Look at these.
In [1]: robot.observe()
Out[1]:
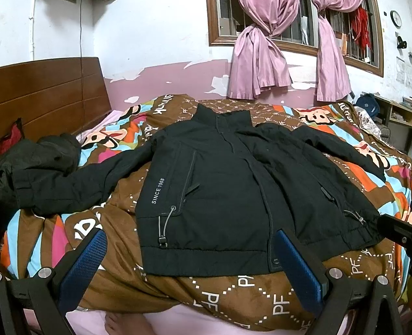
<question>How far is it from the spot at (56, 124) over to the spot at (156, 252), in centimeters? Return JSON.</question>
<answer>{"value_cm": 95.1}</answer>
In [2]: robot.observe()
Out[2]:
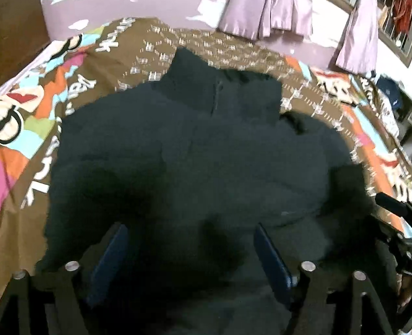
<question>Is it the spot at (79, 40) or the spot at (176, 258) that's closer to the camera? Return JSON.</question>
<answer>{"value": "spot at (176, 258)"}</answer>
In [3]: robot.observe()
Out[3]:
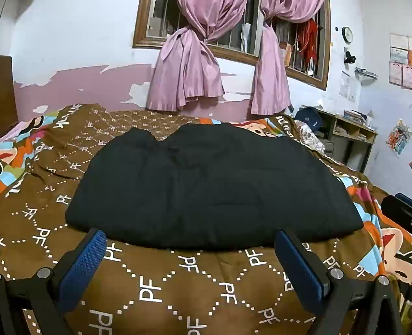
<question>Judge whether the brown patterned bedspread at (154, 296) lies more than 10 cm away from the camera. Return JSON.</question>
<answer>{"value": true}</answer>
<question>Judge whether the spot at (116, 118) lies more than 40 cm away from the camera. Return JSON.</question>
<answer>{"value": true}</answer>
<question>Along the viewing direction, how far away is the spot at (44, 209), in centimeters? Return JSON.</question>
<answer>{"value_cm": 24.2}</answer>
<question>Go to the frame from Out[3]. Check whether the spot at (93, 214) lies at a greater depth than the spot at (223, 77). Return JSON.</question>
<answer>{"value": false}</answer>
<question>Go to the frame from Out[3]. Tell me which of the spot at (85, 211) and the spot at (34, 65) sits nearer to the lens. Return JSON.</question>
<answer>{"value": "spot at (85, 211)"}</answer>
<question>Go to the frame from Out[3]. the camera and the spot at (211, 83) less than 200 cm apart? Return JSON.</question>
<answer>{"value": true}</answer>
